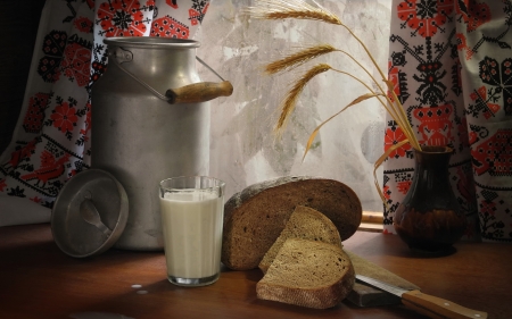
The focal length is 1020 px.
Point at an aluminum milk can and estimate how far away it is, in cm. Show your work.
Position in the image: (150, 126)
Opposite edges: (139, 249), (157, 38)
Size in the image = sqrt((157 - 139)^2 + (249 - 38)^2) = 212 px
Real size: about 25.0 cm
Distance from the camera = focal length * real size / size in the image = 1020 * 25.0 / 212 = 120.3 cm
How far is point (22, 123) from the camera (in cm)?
137.2
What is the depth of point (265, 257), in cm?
114.6
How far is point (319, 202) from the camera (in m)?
1.173
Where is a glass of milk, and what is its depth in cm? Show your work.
Position in the image: (192, 228)
Opposite edges: (191, 176), (193, 285)
Size in the image = sqrt((193 - 191)^2 + (285 - 176)^2) = 109 px
Real size: about 11.9 cm
Distance from the camera = focal length * real size / size in the image = 1020 * 11.9 / 109 = 111.4 cm
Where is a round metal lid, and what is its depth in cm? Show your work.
Position in the image: (89, 213)
Opposite edges: (71, 255), (108, 173)
Size in the image = sqrt((108 - 71)^2 + (255 - 173)^2) = 90 px
Real size: about 10.9 cm
Distance from the camera = focal length * real size / size in the image = 1020 * 10.9 / 90 = 123.5 cm
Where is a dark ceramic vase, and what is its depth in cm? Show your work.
Position in the image: (430, 206)
Opposite edges: (429, 252), (432, 147)
Size in the image = sqrt((432 - 429)^2 + (252 - 147)^2) = 105 px
Real size: about 12.3 cm
Distance from the camera = focal length * real size / size in the image = 1020 * 12.3 / 105 = 119.5 cm
